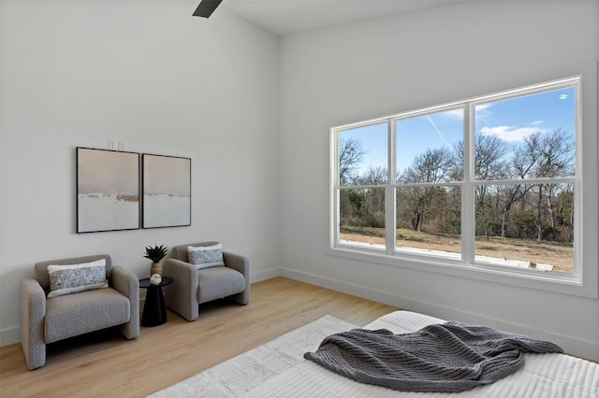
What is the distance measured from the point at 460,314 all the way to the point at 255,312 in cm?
234

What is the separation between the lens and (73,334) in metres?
2.55

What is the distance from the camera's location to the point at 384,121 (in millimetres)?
4117

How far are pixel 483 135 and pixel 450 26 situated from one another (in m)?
1.29

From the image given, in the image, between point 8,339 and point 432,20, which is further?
point 432,20

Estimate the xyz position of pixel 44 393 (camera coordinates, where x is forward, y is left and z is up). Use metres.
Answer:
(2.13, 1.82, -1.39)

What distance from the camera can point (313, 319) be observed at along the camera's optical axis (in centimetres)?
341

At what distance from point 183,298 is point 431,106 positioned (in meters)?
3.65

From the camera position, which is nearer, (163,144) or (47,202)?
(47,202)

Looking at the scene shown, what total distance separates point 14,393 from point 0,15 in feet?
10.8

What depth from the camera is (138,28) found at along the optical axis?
368 centimetres

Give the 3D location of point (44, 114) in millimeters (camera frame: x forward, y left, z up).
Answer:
(3039, 2587, 859)

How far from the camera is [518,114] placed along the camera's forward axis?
3.08 m

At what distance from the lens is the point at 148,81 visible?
3.78 meters

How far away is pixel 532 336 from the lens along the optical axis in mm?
2848

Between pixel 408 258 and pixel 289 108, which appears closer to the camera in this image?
pixel 408 258

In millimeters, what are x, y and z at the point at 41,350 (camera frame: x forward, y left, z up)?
(2434, 2094, -1235)

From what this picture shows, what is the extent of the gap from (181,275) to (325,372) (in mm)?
2527

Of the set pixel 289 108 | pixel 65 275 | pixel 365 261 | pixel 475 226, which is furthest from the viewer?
pixel 289 108

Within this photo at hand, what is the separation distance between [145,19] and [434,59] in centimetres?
356

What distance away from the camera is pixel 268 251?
5164 millimetres

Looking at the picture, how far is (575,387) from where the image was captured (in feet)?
4.41

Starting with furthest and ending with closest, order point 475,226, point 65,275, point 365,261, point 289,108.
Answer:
point 289,108 > point 365,261 > point 475,226 > point 65,275
